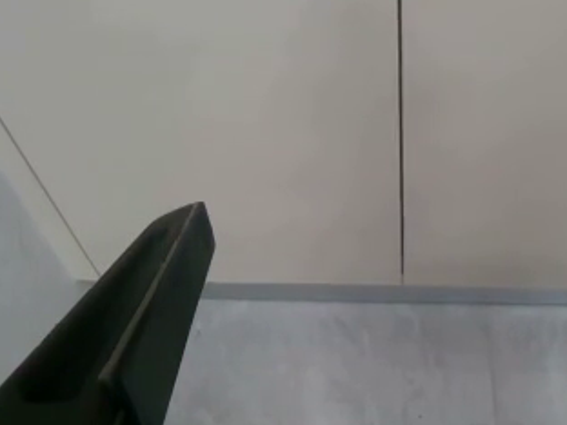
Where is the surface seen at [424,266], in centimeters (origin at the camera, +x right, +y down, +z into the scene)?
(17.2, 6.5, 70.5)

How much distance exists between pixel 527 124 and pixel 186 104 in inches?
12.72

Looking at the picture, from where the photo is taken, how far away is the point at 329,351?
0.787m

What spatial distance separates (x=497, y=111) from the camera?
53.3 cm

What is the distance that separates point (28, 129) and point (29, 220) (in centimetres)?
13.6

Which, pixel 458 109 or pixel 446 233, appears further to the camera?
pixel 446 233

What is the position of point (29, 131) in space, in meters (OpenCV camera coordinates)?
(-0.246, -0.079, 0.636)

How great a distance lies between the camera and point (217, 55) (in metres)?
0.541

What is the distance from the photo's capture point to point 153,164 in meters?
0.645

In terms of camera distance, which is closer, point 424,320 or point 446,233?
point 446,233

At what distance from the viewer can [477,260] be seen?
2.246 feet

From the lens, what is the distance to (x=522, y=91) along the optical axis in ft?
1.682

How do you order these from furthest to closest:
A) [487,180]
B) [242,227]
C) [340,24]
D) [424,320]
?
[424,320] > [242,227] > [487,180] > [340,24]

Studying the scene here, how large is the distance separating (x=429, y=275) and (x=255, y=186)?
24.3 cm

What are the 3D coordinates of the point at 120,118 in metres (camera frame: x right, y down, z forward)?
(-0.153, -0.089, 0.608)

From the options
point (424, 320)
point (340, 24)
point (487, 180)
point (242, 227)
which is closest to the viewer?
point (340, 24)

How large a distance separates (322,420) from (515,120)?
42.9 cm

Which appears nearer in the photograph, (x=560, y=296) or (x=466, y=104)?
(x=466, y=104)

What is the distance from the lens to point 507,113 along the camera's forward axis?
0.532 metres

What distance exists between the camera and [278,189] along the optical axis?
2.125ft

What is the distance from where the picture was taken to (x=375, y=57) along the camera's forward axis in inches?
20.30

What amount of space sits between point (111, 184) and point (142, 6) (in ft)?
0.719

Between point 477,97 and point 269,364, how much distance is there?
1.469ft
